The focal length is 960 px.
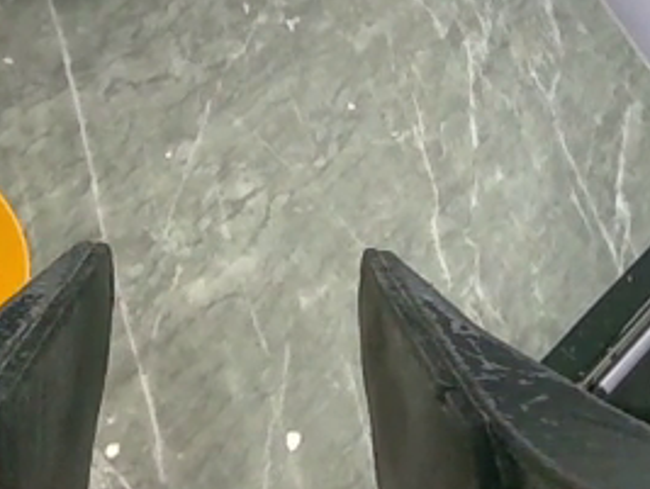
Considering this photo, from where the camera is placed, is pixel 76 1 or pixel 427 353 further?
pixel 76 1

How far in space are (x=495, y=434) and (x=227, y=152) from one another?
1.676 ft

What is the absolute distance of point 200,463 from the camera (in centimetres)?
53.5

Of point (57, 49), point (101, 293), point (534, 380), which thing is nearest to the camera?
point (534, 380)

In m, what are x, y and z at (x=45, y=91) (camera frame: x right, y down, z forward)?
(-0.162, -0.088, 0.535)

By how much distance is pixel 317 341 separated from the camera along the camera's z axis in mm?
585

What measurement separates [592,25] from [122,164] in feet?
1.33

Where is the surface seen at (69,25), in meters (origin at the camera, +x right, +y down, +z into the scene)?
(-0.153, -0.131, 0.550)

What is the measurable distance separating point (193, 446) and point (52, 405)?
1.442ft

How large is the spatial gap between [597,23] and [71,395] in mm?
709

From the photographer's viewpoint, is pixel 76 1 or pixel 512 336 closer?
pixel 76 1

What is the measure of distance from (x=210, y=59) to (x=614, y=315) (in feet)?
1.11

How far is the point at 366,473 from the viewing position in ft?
1.91

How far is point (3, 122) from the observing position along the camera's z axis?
0.52 meters

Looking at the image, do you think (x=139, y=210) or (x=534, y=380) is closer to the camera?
(x=534, y=380)

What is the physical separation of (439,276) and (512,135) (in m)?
0.13

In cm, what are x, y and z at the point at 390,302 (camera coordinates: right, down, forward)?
(0.8, 0.7, 12.2)

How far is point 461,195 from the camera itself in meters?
0.66

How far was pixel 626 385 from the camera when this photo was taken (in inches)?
27.01

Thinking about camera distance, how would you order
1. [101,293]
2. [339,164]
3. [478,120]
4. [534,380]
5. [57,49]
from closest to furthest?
[534,380], [101,293], [57,49], [339,164], [478,120]

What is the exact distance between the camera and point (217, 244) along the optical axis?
0.57 m

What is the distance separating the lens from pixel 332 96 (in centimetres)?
62.6

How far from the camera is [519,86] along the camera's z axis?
70.3cm
